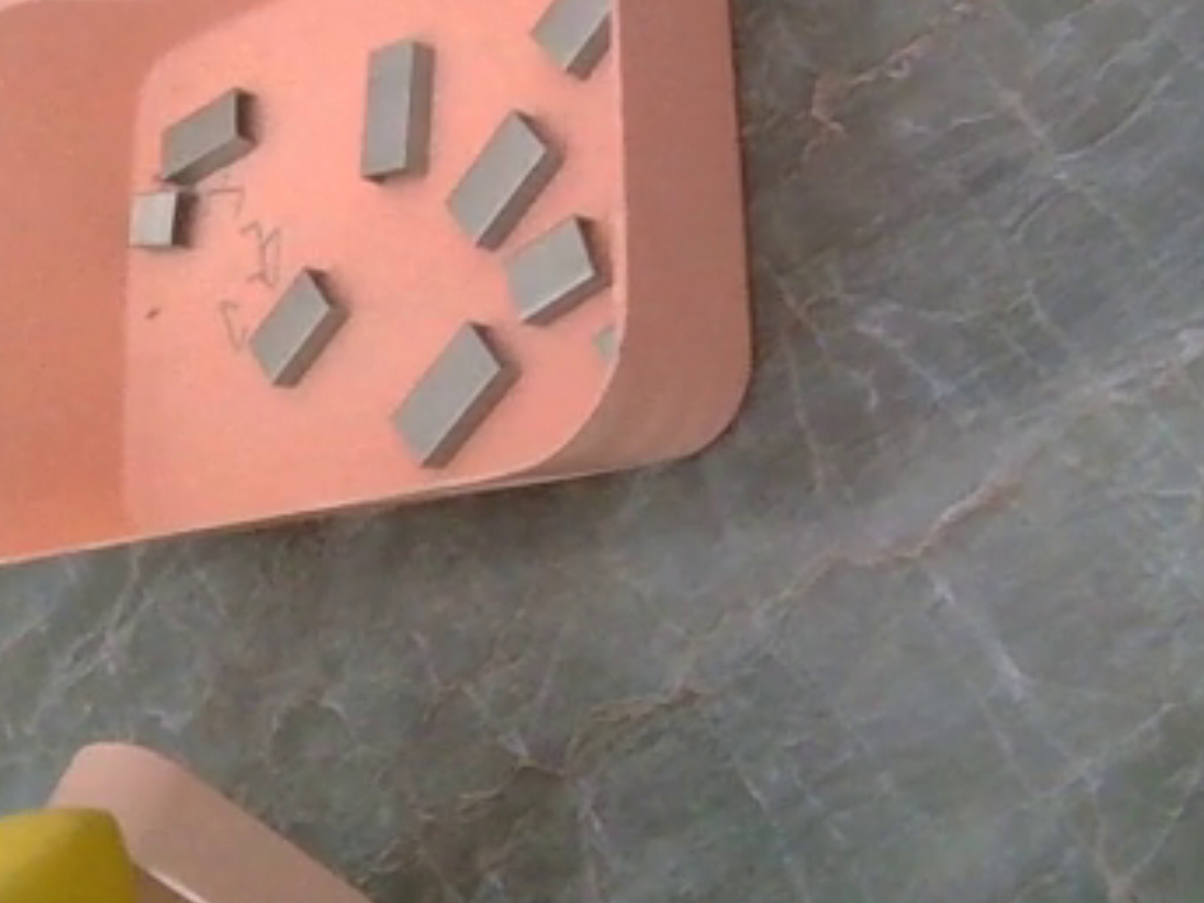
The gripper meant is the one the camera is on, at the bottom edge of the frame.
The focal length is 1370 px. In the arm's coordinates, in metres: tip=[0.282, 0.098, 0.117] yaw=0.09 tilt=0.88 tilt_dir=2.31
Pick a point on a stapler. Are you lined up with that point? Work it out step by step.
Stapler: at (204, 866)
Where the gripper would land if lowered straight down: (1166, 771)
Offset right in the image ≈ -0.126 m
Offset up in the image ≈ -0.016 m
Image right, in the arm's axes = (cos(yaw), sin(yaw)) = (cos(0.09), sin(0.09)) = (0.996, 0.090)
Image up, in the arm's axes = (-sin(yaw), cos(yaw)) = (-0.090, 0.996)
Move = offset right · image right + offset up · image up = -0.126 · (0.996, 0.090) + (-0.016) · (-0.090, 0.996) = (-0.124, -0.027) m
Goal = tip + move = (0.282, 0.098) + (-0.124, -0.027) = (0.158, 0.071) m
Length of the move = √((-0.124)² + (-0.027)²) = 0.127 m
Lined up (within 0.02 m)? 0.127 ≥ 0.02, so no
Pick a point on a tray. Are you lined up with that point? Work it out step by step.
Tray: at (47, 131)
Where the gripper would land if lowered straight down: (1166, 771)
Offset right in the image ≈ -0.230 m
Offset up in the image ≈ 0.130 m
Image right, in the arm's axes = (cos(yaw), sin(yaw)) = (cos(0.09), sin(0.09)) = (0.996, 0.090)
Image up, in the arm's axes = (-sin(yaw), cos(yaw)) = (-0.090, 0.996)
Move = offset right · image right + offset up · image up = -0.230 · (0.996, 0.090) + 0.130 · (-0.090, 0.996) = (-0.241, 0.109) m
Goal = tip + move = (0.282, 0.098) + (-0.241, 0.109) = (0.041, 0.207) m
Length of the move = √((-0.241)² + 0.109²) = 0.265 m
Lined up (within 0.02 m)? 0.265 ≥ 0.02, so no
